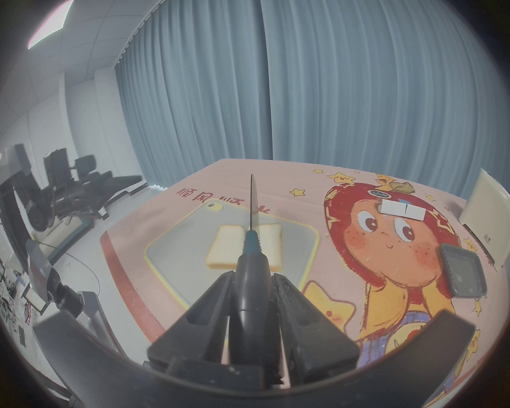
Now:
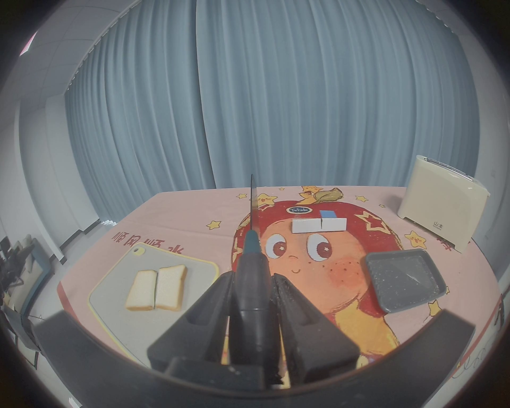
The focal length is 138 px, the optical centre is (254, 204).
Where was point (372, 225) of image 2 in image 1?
[441, 223]
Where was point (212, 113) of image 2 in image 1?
[278, 88]
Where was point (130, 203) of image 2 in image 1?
[180, 170]
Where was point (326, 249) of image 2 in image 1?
[410, 232]
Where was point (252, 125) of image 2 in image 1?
[319, 105]
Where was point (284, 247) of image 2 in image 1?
[375, 224]
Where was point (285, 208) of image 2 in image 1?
[366, 189]
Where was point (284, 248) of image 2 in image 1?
[375, 224]
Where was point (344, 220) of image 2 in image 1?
[424, 211]
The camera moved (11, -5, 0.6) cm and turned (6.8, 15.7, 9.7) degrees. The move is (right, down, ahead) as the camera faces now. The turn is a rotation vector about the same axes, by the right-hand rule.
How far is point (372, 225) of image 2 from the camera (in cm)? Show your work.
In image 1: (441, 223)
Lens distortion: too large to triangulate
Estimated depth ≈ 25.5 cm
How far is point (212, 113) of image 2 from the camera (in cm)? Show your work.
In image 1: (278, 88)
Lens distortion: too large to triangulate
Estimated depth ≈ 80.3 cm
